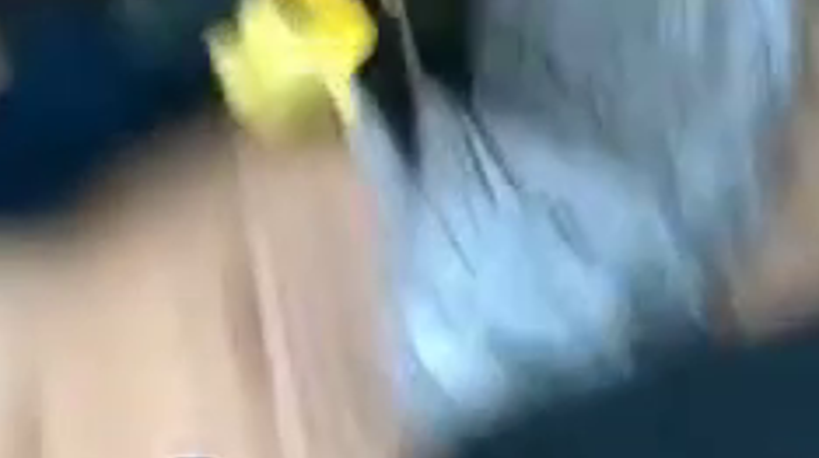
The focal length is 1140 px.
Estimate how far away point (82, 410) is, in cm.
47.4
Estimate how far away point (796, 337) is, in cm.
35.3
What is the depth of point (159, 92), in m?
0.534
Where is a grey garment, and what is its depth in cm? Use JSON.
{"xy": [575, 208], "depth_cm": 42.7}
